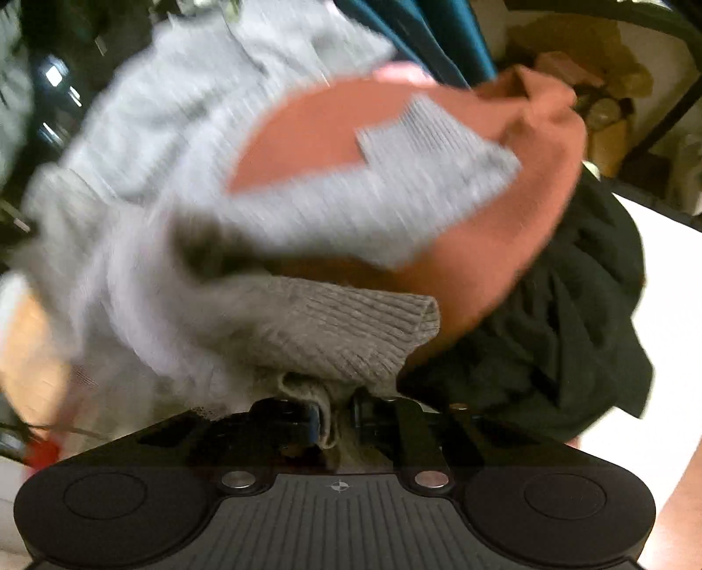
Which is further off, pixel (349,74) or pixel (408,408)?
Between pixel (349,74) and pixel (408,408), the more distant from the lens is pixel (349,74).
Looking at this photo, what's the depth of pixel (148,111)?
Along the camera's viewing axis, pixel (148,111) is 23.9cm out.
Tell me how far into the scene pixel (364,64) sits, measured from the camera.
The camera sees pixel (364,64) at a depth of 24.9cm.
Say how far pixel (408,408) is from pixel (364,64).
The 3D distance between pixel (408,408) and pixel (364,64) comes to 30.5cm.
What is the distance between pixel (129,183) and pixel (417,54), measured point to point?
The 3D distance between pixel (129,183) and pixel (417,54) comes to 36.3cm.
